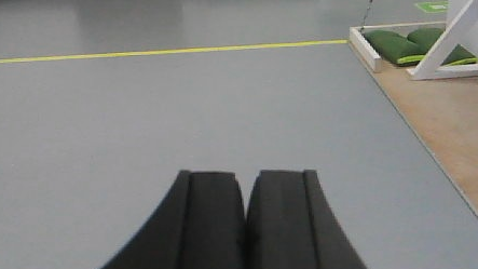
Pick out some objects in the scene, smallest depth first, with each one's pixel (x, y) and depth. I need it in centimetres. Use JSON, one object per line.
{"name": "green sandbag", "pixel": [391, 45], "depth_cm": 267.1}
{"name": "green sandbag", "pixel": [425, 38], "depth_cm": 275.2}

